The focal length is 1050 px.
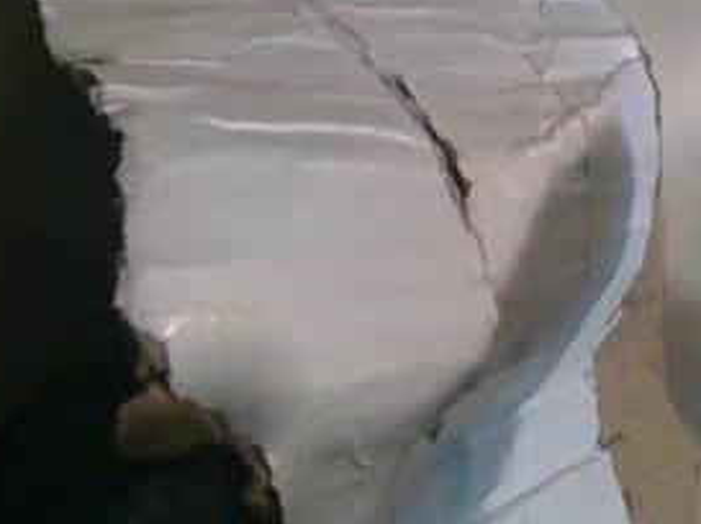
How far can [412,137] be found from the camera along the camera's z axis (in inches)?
4.03

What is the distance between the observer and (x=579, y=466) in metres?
0.12

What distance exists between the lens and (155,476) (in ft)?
0.23

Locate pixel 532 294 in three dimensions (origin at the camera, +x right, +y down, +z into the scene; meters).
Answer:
(0.017, 0.003, 0.099)

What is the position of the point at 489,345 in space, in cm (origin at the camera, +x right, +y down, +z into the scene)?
(1.3, 0.8, 9.9)

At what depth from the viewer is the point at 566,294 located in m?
0.10

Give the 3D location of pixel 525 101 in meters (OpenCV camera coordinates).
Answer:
(0.018, -0.017, 0.107)

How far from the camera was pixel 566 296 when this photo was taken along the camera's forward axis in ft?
0.33

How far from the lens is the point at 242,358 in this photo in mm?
84

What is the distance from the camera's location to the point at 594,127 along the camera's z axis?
0.11 meters

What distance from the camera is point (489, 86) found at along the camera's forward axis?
0.11 m

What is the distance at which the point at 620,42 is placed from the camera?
0.463 ft
